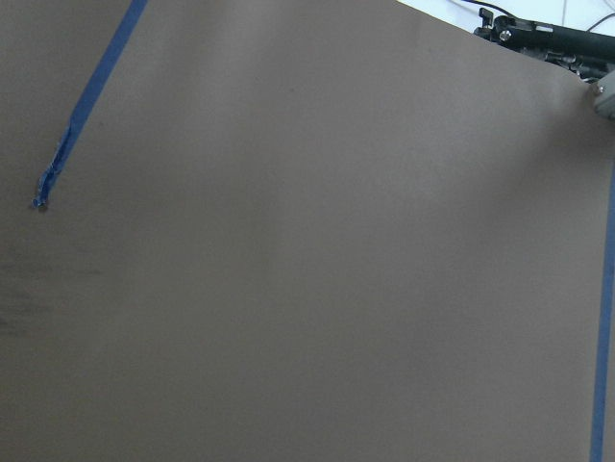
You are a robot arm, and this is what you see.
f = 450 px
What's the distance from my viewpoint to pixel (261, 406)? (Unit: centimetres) 26.6 centimetres
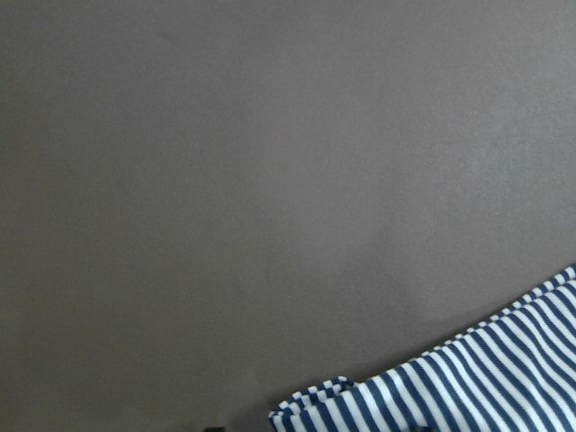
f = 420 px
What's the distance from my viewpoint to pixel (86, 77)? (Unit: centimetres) 17.4 centimetres
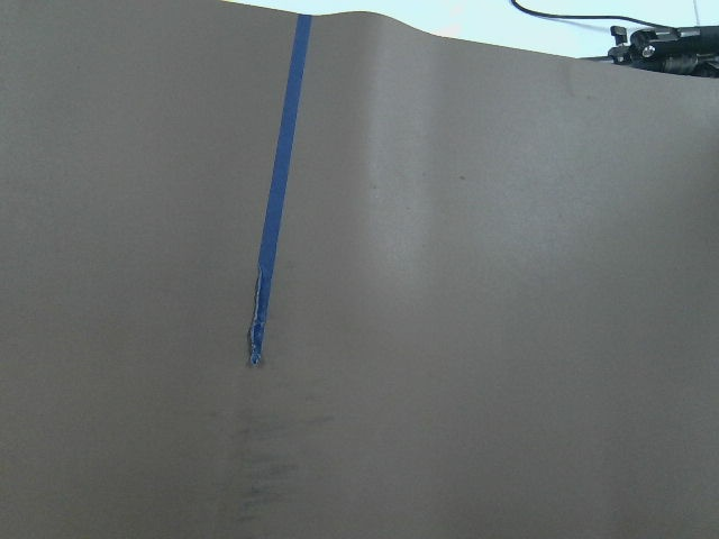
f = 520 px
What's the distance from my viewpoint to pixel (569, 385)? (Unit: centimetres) 31.8 centimetres
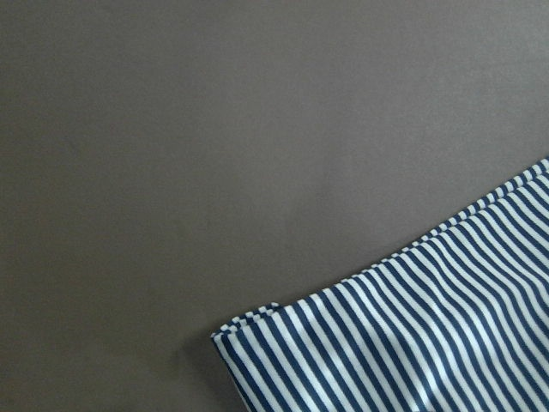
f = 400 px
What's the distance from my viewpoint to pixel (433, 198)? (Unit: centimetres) 20.6 centimetres
